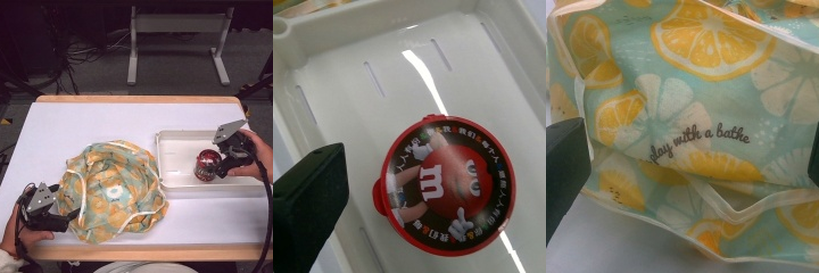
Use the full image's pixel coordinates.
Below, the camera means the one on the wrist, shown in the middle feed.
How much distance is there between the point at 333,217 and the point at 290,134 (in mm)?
83

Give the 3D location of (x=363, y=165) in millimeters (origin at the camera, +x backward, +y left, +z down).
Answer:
(-185, 34, 21)

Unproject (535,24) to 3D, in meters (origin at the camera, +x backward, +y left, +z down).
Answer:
(-0.194, -0.103, -0.092)

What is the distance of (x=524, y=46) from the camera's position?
20.9cm

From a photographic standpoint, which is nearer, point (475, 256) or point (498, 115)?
point (475, 256)

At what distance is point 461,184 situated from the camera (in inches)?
4.31

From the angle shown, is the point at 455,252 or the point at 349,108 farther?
the point at 349,108

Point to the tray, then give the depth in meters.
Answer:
[358,34], 0.203 meters

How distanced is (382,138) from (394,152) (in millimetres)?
81

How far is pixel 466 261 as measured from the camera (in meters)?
0.175

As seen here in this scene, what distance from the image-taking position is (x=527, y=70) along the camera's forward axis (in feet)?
0.711

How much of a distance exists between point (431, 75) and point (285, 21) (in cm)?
11.1

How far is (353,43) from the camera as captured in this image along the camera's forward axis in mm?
208

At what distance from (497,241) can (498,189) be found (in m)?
0.091

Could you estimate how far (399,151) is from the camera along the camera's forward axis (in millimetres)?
113

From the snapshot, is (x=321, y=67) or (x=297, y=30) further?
(x=321, y=67)

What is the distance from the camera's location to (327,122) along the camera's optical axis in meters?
0.190

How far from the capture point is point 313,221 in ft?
0.231
